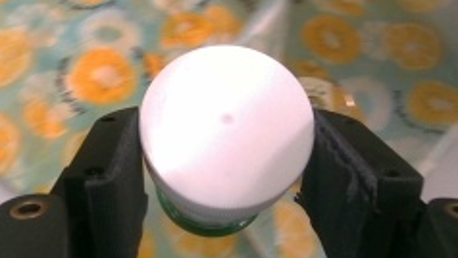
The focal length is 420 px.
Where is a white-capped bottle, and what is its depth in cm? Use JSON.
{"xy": [226, 141], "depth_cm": 8.7}
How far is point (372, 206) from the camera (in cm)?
7.8
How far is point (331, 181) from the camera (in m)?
0.093
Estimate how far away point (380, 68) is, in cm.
32.0
